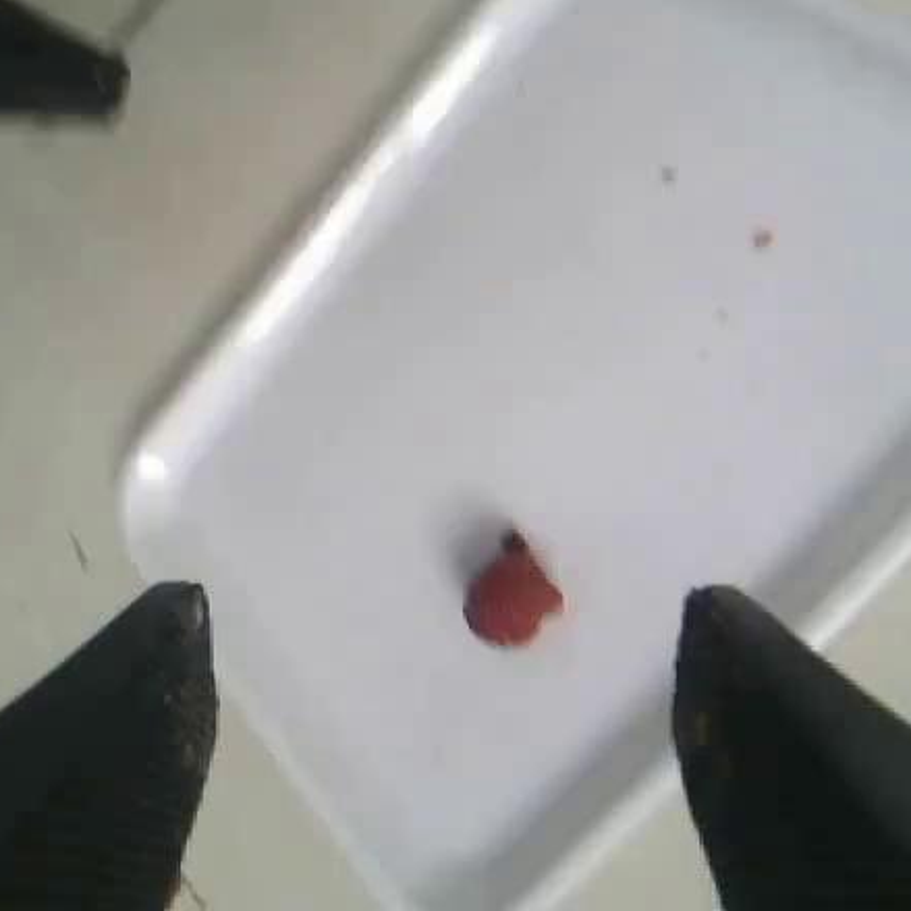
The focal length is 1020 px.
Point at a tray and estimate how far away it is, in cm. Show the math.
Location: (702, 279)
Edges: (366, 152), (843, 620)
Size in pixels = sqrt((843 - 366)**2 + (620 - 152)**2) = 668 px
True size ~ 18.9 cm
Distance from the camera = focal length * true size / size in pixels = 1020 * 18.9 / 668 = 28.9 cm
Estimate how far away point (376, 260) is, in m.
0.318
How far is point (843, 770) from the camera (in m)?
0.079
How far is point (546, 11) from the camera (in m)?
0.307
